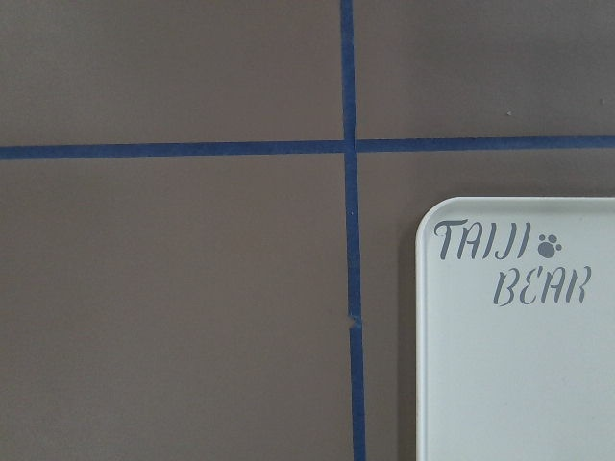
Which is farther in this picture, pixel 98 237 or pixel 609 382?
pixel 609 382

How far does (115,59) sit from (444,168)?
26.5 cm

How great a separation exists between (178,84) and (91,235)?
131mm

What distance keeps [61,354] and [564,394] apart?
392mm

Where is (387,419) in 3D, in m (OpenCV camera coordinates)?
(0.062, 0.146, 0.350)

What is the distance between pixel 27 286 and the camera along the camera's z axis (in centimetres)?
33.3

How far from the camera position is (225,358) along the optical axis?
34.2 centimetres

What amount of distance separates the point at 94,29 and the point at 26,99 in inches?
2.87

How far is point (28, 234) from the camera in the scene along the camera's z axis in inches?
13.08

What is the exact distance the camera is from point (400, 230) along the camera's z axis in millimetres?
350

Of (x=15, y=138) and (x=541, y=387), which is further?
(x=541, y=387)

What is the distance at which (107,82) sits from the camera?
335 mm

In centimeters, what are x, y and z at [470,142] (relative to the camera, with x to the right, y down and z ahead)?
(12.8, -7.2, 35.3)

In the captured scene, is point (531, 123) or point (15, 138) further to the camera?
point (531, 123)

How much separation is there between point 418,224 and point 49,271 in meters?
0.282

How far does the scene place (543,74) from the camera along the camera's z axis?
35.6cm

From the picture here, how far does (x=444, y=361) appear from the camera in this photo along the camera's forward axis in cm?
35.0

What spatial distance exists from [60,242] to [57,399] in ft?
0.386

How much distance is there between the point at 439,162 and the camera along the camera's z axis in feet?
1.153

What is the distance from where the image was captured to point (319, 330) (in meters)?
0.346

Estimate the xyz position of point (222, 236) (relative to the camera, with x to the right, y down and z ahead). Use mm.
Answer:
(-65, 3, 341)
